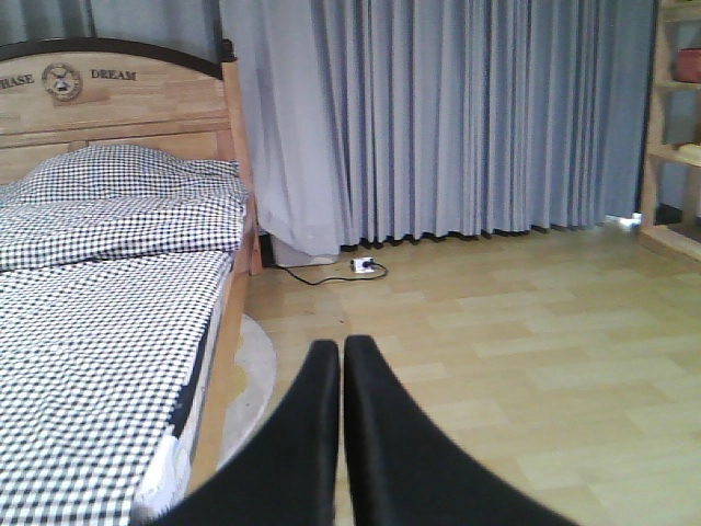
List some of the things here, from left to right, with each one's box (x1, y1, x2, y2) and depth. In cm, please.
- wooden bed: [0, 38, 261, 491], 244.3 cm
- black white checkered blanket: [0, 252, 231, 526], 110.6 cm
- gray curtain: [0, 0, 654, 255], 254.3 cm
- black white checkered blanket: [0, 196, 245, 272], 168.2 cm
- white power strip: [350, 256, 376, 273], 247.4 cm
- wooden shelf: [639, 226, 701, 271], 273.1 cm
- wooden shelf: [647, 145, 701, 169], 269.9 cm
- wooden shelf: [654, 80, 701, 91], 267.4 cm

